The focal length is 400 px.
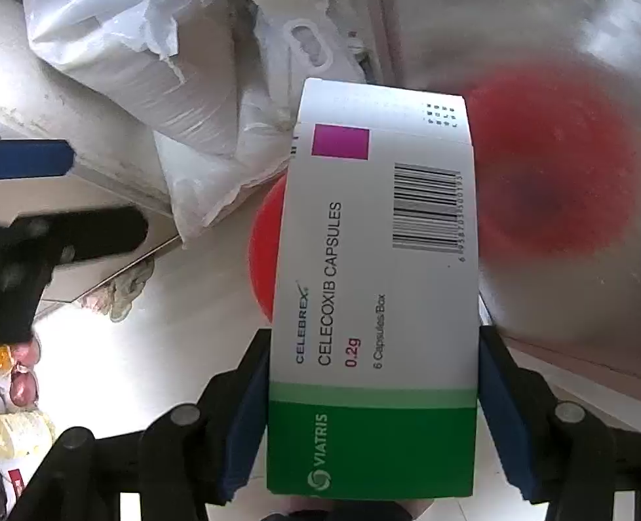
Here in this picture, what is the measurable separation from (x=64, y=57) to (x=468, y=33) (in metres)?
0.357

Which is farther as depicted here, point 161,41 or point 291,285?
point 161,41

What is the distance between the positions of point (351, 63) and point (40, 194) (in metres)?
0.405

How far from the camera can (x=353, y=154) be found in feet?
0.370

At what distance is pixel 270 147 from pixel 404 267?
0.466 metres

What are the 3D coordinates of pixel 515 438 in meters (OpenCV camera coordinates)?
(0.041, 0.040, 0.073)

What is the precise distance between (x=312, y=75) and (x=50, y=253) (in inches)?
15.87

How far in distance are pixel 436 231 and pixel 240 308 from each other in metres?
0.605

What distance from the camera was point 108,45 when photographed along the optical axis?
30.2 centimetres

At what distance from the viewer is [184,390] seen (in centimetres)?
69.5

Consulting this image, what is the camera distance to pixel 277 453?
0.093 m

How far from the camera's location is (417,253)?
4.16 inches

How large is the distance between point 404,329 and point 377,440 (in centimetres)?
3.0

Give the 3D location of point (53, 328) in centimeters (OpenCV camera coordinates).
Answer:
(-66.1, 17.6, 80.5)

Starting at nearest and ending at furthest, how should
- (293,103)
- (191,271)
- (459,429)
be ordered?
(459,429) < (293,103) < (191,271)

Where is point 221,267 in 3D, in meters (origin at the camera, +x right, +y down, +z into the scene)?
(-0.178, 0.014, 0.696)

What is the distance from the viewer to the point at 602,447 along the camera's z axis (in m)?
0.057

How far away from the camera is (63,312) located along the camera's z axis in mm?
798

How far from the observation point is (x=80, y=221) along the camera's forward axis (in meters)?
0.114

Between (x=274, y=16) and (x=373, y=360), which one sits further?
(x=274, y=16)

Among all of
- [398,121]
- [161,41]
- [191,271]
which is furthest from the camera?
[191,271]

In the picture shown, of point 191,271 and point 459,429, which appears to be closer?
point 459,429

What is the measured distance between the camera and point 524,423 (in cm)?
7.1
